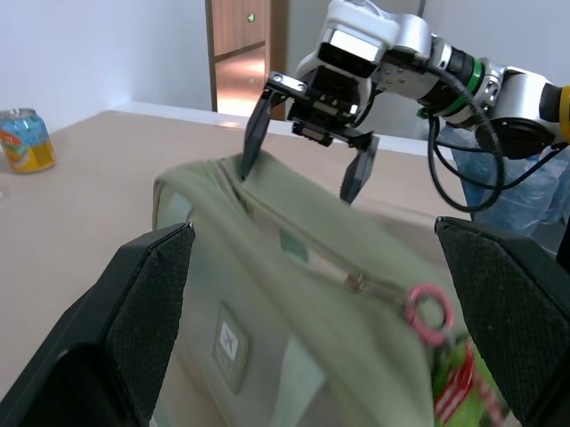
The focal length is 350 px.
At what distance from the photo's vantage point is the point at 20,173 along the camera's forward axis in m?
0.539

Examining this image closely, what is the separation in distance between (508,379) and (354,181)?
229mm

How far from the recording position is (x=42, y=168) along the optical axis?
1.777ft

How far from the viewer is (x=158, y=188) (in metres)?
0.242

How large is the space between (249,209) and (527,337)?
0.198 m

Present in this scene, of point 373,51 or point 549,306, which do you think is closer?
point 549,306

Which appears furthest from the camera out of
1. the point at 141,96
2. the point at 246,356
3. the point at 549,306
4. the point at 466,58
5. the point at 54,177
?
the point at 141,96

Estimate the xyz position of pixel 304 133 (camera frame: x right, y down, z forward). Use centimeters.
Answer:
(1.6, -7.3, 31.7)

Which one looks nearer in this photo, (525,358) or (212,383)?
(525,358)

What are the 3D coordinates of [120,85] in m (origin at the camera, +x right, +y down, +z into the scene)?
(-0.400, -0.312, 0.842)

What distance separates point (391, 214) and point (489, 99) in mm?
194

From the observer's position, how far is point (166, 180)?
0.235 m

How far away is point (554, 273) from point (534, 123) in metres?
0.335

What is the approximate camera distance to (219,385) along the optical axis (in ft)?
0.699

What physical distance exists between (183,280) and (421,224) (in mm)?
428

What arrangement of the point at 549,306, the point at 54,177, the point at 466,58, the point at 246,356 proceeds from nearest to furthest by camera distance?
the point at 549,306, the point at 246,356, the point at 466,58, the point at 54,177

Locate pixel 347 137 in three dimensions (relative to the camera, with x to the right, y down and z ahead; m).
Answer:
(0.053, -0.067, 0.306)

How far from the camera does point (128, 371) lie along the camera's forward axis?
0.062m

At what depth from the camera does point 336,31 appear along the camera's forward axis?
247 mm

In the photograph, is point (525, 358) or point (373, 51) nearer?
point (525, 358)

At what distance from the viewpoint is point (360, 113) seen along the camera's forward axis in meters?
0.299

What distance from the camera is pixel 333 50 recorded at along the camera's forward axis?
0.825 feet

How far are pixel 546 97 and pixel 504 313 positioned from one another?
13.65 inches
